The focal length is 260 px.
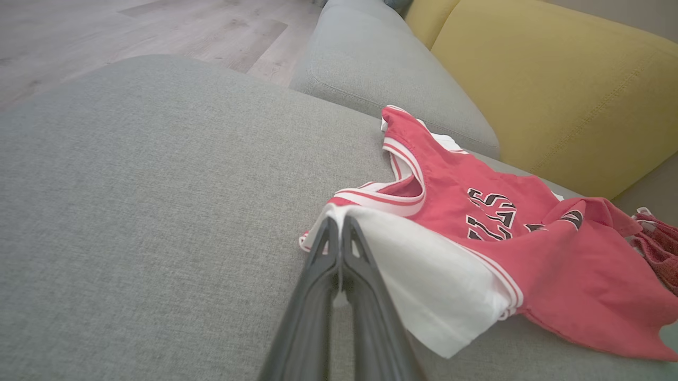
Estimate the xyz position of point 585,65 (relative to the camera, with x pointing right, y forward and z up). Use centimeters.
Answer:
(56.0, 55.7, 31.0)

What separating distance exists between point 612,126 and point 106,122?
865 millimetres

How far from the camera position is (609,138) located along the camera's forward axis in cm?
54.7

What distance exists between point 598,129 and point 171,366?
815 mm

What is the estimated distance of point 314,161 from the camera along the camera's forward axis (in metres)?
0.27

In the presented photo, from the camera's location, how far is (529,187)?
0.36 meters

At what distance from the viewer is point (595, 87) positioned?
528mm

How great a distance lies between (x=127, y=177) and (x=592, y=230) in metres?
0.49

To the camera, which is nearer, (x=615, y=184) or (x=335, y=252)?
(x=335, y=252)

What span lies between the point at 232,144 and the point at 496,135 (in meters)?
0.72

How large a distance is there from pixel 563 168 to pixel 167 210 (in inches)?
31.55

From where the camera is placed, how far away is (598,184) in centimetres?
63.3

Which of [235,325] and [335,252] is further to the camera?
[235,325]

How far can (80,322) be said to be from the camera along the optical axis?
13.1 cm

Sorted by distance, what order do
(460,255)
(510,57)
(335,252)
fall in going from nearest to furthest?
(335,252) < (460,255) < (510,57)

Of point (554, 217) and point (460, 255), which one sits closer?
point (460, 255)

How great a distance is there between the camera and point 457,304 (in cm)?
13.1

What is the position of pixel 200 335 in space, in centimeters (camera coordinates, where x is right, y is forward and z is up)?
(-7.9, 14.5, -7.6)

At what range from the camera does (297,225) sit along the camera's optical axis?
210mm

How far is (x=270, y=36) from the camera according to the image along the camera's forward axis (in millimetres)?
1702

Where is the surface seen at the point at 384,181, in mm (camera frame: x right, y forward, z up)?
(50, 284, 23)

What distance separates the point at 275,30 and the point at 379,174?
2.03 metres

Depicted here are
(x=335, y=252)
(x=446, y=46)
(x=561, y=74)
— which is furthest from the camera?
(x=446, y=46)
